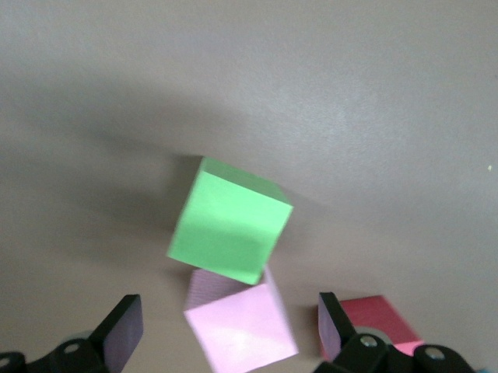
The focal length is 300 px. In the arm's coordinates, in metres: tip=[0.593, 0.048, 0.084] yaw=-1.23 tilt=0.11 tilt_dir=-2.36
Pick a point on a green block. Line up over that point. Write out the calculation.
Green block: pixel (236, 213)
Where the gripper would land: (231, 268)
Error right in the image: about 0.004 m
Error up in the image: about 0.038 m
Image right, in the arm's axes = (cos(yaw), sin(yaw)) = (cos(-1.23), sin(-1.23)) = (0.334, -0.942)
Image up, in the arm's axes = (-sin(yaw), cos(yaw)) = (0.942, 0.334)
Move = error right * image right + error up * image up = 0.004 * (0.334, -0.942) + 0.038 * (0.942, 0.334) = (0.037, 0.009) m
Target = tip + move = (0.593, 0.048) + (0.037, 0.009) = (0.630, 0.057) m
Length of the move = sqrt(0.037^2 + 0.009^2) = 0.038 m
Lined up before the move (within 0.02 m)? 0.038 >= 0.02, so no
